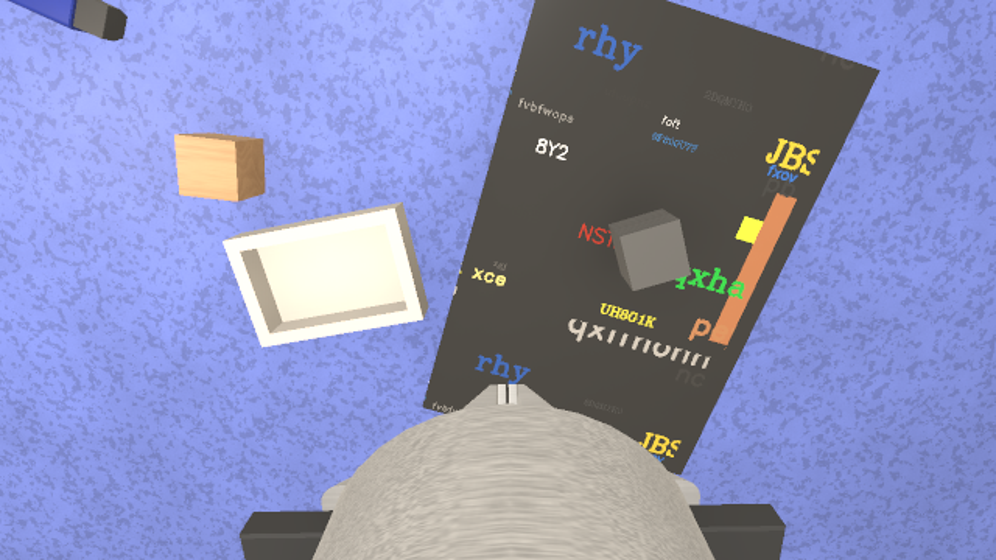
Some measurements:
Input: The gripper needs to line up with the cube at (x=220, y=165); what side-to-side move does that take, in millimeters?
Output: Lining my fingers up with the cube at (x=220, y=165) takes a sideways move of 151 millimeters to the left.
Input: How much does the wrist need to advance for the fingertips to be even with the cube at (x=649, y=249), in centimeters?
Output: Ignoring sideways offset, the cube at (x=649, y=249) is ahead of the fingertips along the tool axis by 11.6 centimeters.
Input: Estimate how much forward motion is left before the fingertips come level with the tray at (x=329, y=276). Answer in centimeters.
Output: Counting only the direction the gripper points, the tray at (x=329, y=276) is ahead of the jaw tips by 17.8 centimeters.
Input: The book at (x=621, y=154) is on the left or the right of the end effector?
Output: The side of the gripper that the book at (x=621, y=154) is on is the right.
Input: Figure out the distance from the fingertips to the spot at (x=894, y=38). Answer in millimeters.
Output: The distance separating the spot at (x=894, y=38) from the fingertips is 294 millimeters.
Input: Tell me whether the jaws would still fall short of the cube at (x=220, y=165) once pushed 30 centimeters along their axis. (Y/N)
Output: N
